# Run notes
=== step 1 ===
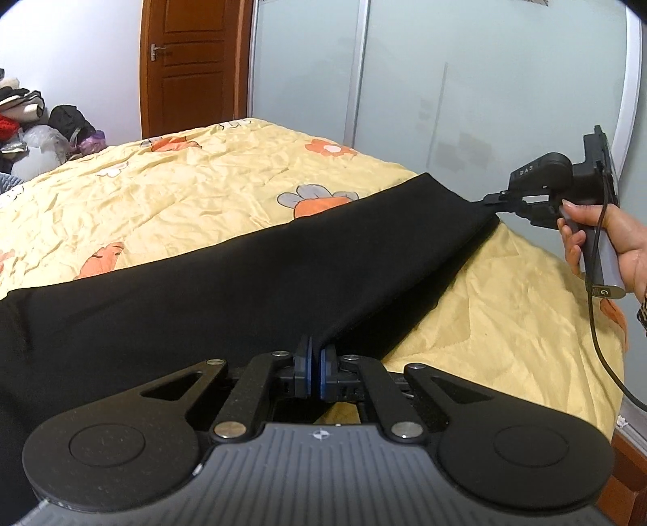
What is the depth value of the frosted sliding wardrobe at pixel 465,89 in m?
Roughly 0.577 m
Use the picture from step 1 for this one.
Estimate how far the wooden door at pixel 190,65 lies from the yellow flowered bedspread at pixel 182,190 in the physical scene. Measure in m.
Roughly 2.325 m
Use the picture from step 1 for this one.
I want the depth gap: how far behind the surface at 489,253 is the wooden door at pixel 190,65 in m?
Roughly 1.562 m
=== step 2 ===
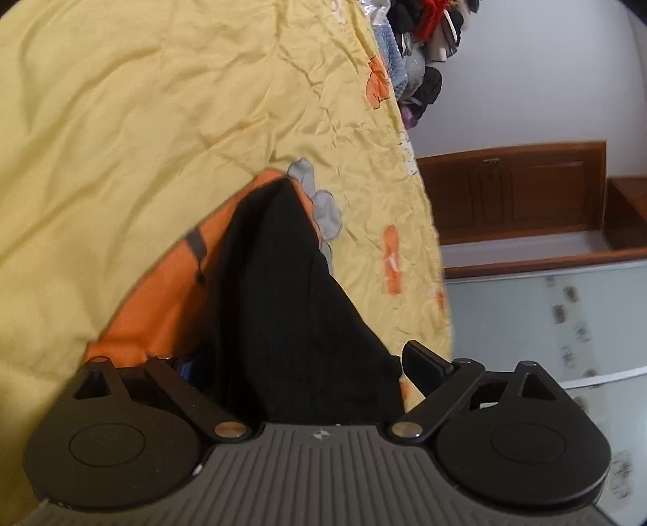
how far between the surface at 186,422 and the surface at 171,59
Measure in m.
Roughly 0.162 m
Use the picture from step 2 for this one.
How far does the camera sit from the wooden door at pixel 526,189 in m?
Roughly 2.113 m
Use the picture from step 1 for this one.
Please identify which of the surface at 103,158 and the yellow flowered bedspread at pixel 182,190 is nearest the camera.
The yellow flowered bedspread at pixel 182,190
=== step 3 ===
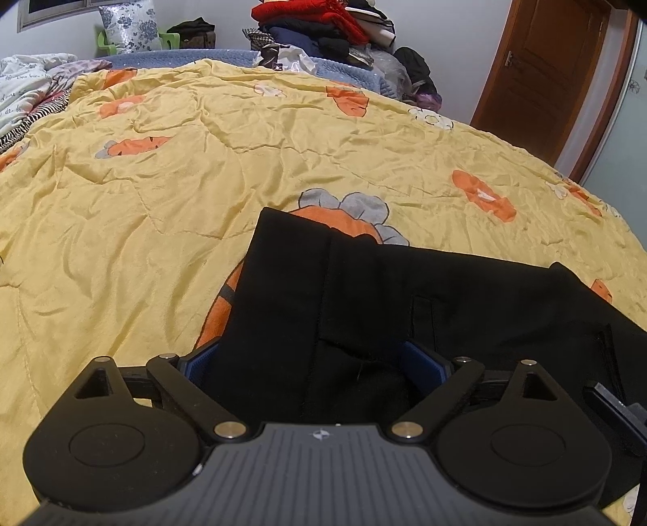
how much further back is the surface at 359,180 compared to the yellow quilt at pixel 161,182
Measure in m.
Roughly 0.053 m
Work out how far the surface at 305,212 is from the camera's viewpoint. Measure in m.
Roughly 0.232 m
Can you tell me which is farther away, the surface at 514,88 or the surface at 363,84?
The surface at 514,88
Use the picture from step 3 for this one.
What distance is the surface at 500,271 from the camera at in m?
Roughly 0.198 m
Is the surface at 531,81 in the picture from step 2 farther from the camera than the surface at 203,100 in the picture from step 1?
No
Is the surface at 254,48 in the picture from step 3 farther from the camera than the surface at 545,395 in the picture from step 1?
Yes
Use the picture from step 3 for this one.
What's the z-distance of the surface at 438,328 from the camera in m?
Roughly 0.164 m
